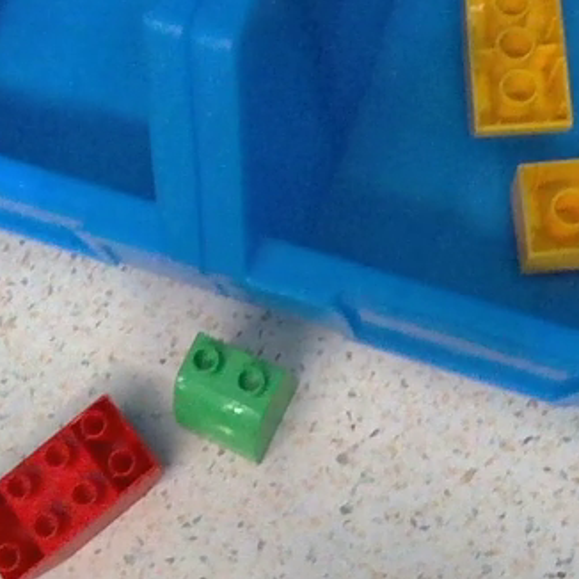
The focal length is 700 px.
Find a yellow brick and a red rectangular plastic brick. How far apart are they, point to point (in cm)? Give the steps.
Yellow brick: at (569, 215), depth: about 23.0 cm
Red rectangular plastic brick: at (95, 467), depth: about 22.9 cm
Offset in the image plane: about 17.8 cm
Depth offset = 23.0 - 22.9 = 0.1 cm
Straight-line distance = sqrt(offset in the image plane^2 + depth offset^2) = sqrt(17.8^2 + 0.1^2) = 17.8 cm
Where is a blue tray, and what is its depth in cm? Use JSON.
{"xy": [242, 123], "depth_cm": 16.2}
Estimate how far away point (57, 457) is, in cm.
22.9
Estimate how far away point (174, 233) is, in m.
0.191
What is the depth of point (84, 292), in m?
0.259
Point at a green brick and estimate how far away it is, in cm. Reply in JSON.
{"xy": [233, 396], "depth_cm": 21.8}
